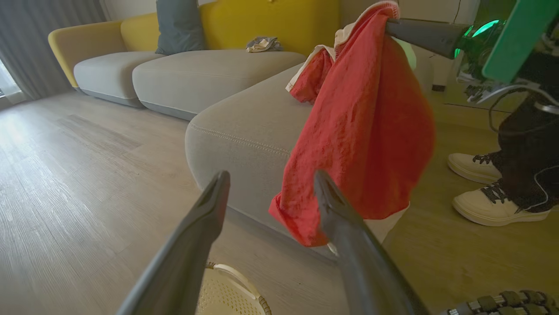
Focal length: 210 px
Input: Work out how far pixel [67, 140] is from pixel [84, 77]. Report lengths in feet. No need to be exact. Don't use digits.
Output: three feet
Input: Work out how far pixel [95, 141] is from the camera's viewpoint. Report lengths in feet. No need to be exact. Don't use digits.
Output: four feet
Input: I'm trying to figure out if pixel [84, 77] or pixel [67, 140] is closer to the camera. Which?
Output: pixel [67, 140]
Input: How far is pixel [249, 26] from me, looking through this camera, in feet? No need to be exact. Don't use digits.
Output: five feet
